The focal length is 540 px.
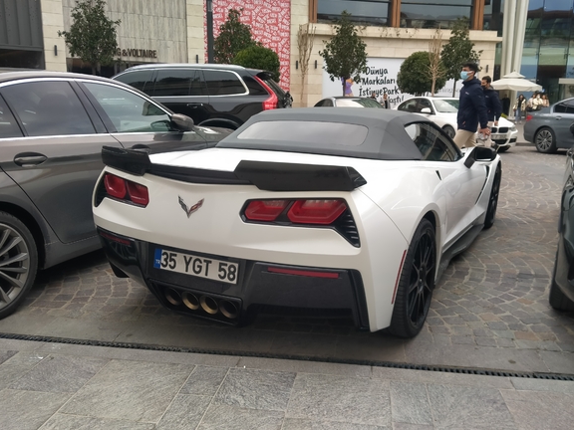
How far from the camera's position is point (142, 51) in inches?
1049

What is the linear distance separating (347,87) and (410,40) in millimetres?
8251

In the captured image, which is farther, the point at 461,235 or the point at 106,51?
the point at 106,51

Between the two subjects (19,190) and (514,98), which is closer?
(19,190)

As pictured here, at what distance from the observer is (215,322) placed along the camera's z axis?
2.95m

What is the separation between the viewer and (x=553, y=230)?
5.88 meters

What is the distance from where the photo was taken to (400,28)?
3217 cm

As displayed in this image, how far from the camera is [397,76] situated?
29.6 metres

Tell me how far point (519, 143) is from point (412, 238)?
1581 centimetres

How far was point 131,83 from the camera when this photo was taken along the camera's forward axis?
9.83 m

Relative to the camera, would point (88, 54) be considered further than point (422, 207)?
Yes

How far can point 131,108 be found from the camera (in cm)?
482

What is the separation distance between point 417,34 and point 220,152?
104 feet

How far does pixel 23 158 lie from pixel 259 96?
6121 millimetres

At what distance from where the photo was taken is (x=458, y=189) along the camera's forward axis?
4076 mm

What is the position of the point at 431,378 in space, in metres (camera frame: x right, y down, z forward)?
(0.75, 0.85, 2.76)

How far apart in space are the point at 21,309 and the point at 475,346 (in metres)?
3.00

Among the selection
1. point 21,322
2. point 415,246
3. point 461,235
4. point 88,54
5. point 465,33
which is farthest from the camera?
point 465,33

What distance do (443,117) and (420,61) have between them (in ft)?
43.5

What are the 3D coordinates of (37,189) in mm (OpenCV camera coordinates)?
(-1706, -174, 3691)

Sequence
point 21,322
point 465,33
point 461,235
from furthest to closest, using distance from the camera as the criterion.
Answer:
point 465,33 > point 461,235 > point 21,322

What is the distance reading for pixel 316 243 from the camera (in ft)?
8.42

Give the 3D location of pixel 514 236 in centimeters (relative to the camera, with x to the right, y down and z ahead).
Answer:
(239, 23, 559)
